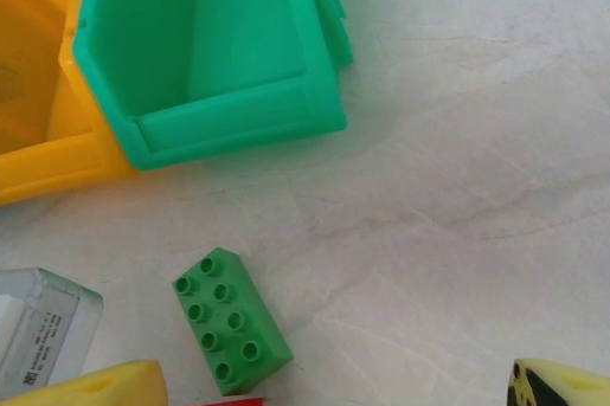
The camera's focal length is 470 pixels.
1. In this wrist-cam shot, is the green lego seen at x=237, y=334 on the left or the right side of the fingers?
left
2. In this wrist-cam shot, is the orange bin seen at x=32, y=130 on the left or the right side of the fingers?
left
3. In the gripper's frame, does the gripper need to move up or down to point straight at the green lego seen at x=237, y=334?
down
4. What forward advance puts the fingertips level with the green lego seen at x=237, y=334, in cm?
10
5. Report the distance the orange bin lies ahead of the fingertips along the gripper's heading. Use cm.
24
